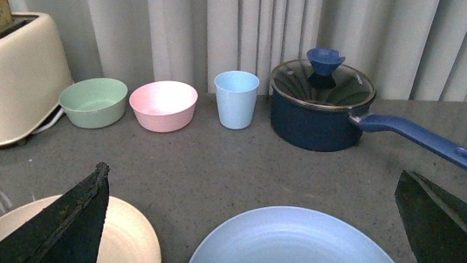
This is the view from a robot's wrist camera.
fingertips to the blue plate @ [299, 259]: 32.7 cm
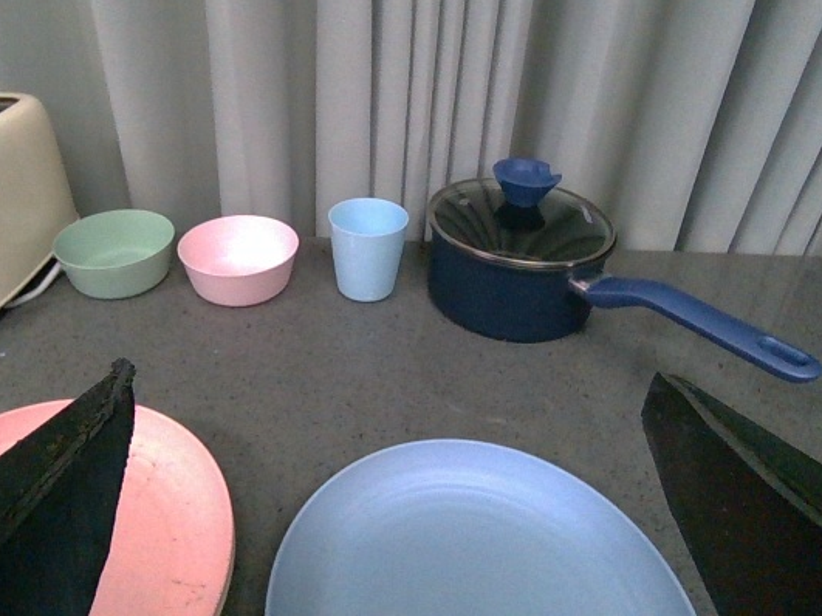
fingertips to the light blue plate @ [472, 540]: 32.3 cm
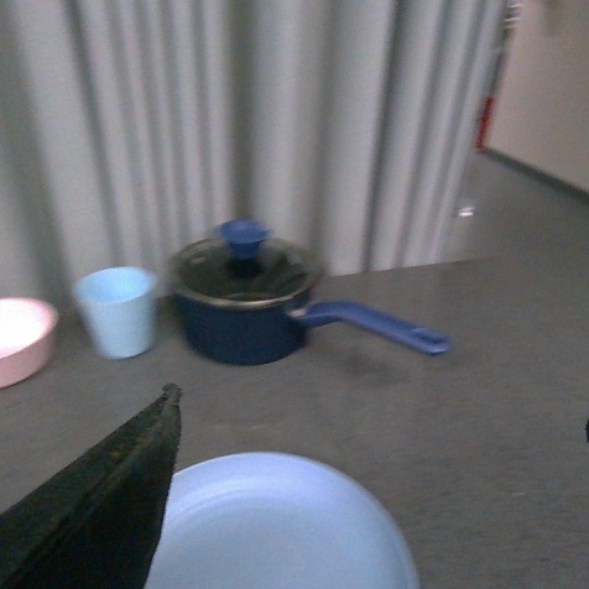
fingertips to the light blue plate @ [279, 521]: 33.8 cm
